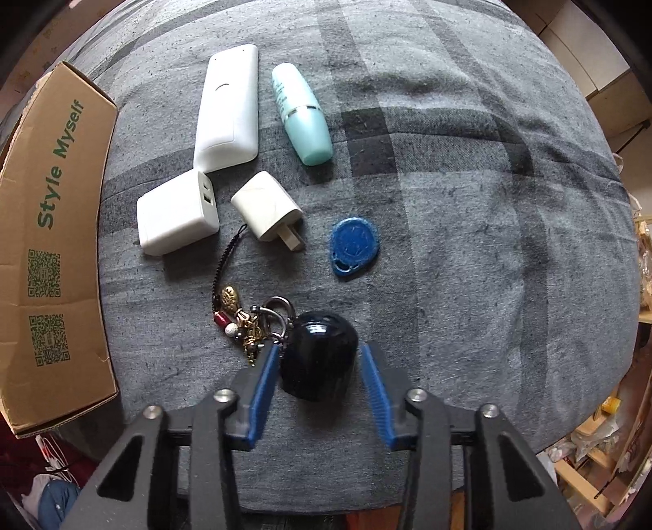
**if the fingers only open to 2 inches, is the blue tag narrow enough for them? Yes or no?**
Yes

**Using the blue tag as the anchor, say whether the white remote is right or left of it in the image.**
Left

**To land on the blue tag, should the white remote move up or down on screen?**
Down

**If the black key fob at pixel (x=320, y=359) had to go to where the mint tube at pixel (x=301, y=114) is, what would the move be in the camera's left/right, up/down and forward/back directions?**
0.4 inches to the left, 5.3 inches up and 0.3 inches forward

